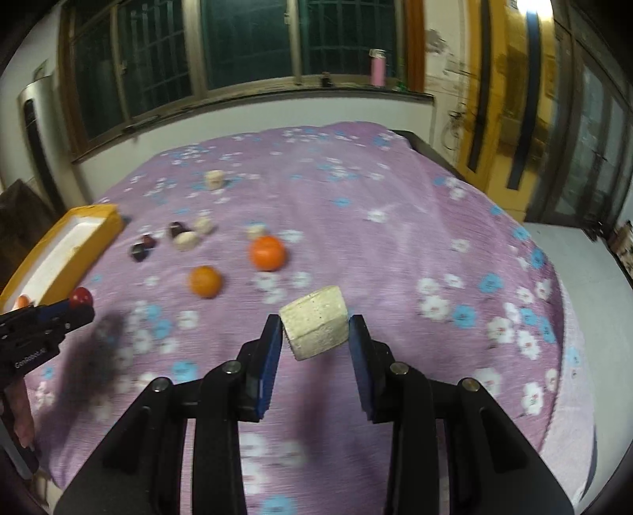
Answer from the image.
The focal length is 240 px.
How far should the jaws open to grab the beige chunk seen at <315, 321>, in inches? 1.2
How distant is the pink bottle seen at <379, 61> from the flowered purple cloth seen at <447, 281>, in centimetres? 127.3
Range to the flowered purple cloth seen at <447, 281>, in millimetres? 195
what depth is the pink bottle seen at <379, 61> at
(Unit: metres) 0.900
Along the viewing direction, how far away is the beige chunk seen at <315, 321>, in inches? 4.3
